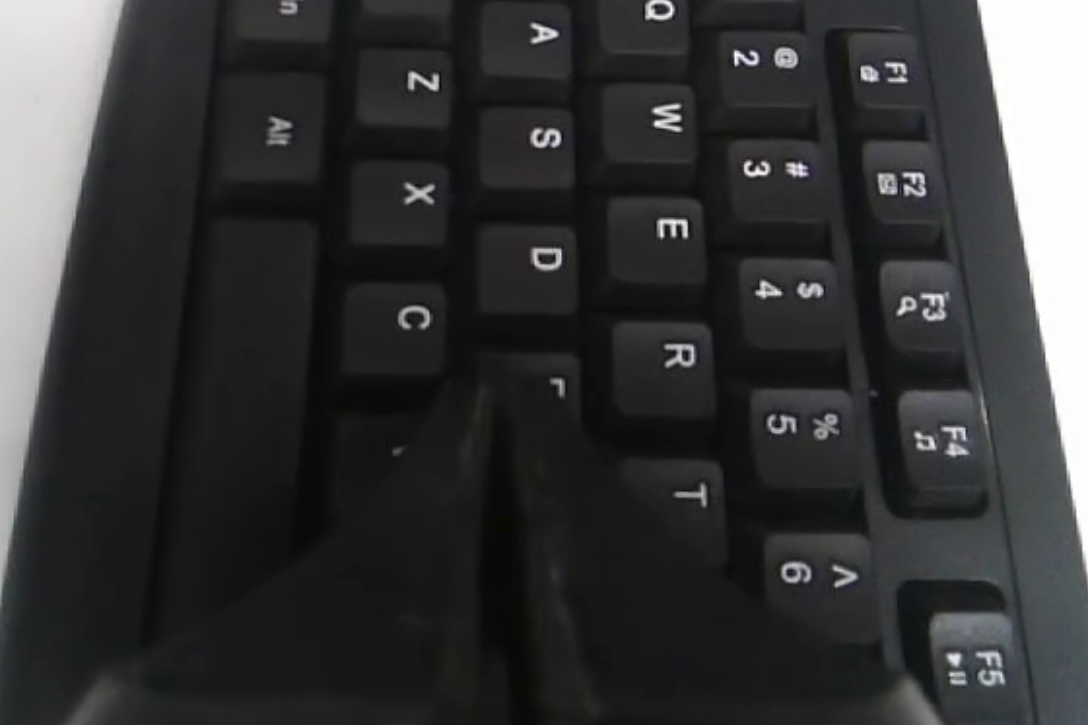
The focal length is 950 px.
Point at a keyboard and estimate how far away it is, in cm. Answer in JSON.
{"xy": [546, 152], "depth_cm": 14.6}
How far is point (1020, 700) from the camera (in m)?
0.123
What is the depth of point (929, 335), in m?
0.139
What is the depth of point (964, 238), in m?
0.147
